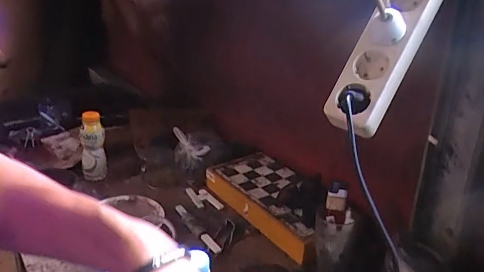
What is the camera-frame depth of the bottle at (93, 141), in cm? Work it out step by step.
Opposite edges: (90, 110), (95, 181)
Physical span across the line of sight ≈ 17.8 cm
Span in the image = √((95 - 90)² + (181 - 110)²) = 71 px
Focal length ≈ 410 px
Distance = focal length · physical span / span in the image = 410 · 17.8 / 71 = 102.8 cm
